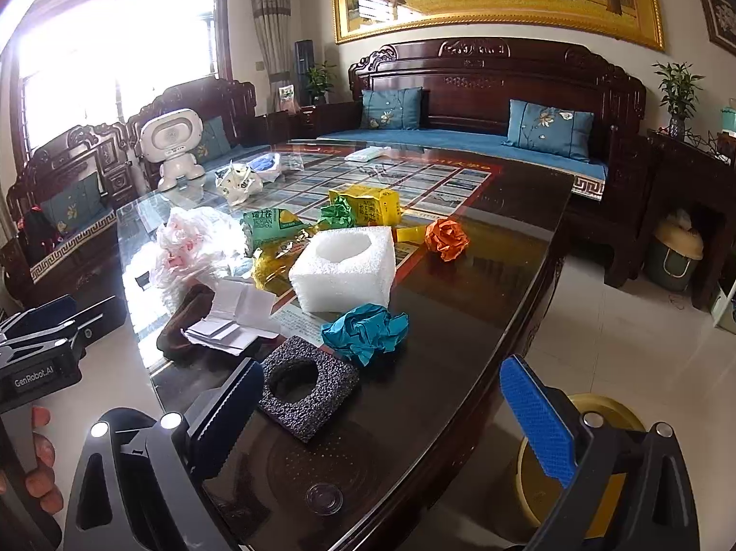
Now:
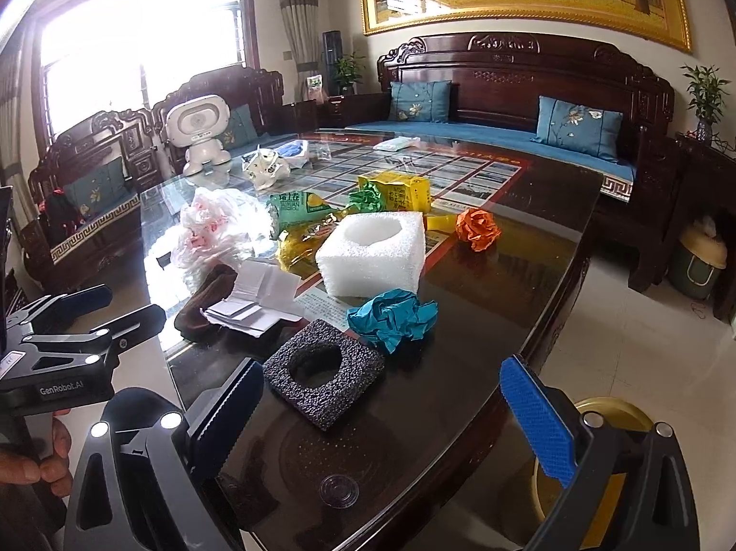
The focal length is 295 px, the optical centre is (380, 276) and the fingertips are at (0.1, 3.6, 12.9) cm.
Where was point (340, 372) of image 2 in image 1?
[317, 386]
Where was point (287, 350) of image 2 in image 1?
[266, 367]
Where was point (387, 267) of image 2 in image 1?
[358, 283]
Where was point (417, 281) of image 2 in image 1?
[387, 294]
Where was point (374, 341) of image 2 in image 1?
[348, 355]
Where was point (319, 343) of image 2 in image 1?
[296, 359]
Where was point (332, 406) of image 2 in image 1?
[311, 418]
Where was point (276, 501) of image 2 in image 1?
[268, 510]
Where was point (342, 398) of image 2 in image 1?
[321, 411]
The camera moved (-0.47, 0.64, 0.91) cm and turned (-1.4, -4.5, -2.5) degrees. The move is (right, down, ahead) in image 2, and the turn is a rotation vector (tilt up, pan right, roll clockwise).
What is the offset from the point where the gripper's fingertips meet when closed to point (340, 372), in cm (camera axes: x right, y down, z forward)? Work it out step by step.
Same point in image 1: (317, 386)
Lens distortion: small
Without the rotation = (317, 386) rotated by (1.4, 4.5, 2.5) degrees = (337, 374)
Parallax in x = 337 - 340 = -3 px, too small to triangulate
Depth by eye ≈ 19.0 cm
Right of the camera ≈ -2.7 cm
Down from the camera ≈ 6.4 cm
Offset = (right, down, depth) - fingertips = (-2.7, 6.4, 19.0) - (0.1, 3.6, 12.9) = (-2.8, 2.8, 6.1) cm
Between the fingers? no
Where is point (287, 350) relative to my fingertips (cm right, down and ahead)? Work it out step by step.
Same point in image 1: (266, 367)
Lens distortion: small
Without the rotation = (266, 367) rotated by (1.4, 4.5, 2.5) degrees = (289, 352)
Parallax in x = 289 - 287 = 2 px, too small to triangulate
Depth by eye ≈ 20.6 cm
Right of the camera ≈ -6.9 cm
Down from the camera ≈ 5.5 cm
Offset = (right, down, depth) - fingertips = (-6.9, 5.5, 20.6) - (0.1, 3.6, 12.9) = (-7.0, 1.9, 7.7) cm
Between the fingers? no
